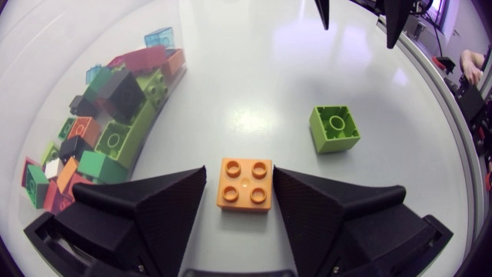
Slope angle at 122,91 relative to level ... 85 deg
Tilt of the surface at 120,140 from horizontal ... 88 deg
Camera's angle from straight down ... 31 deg
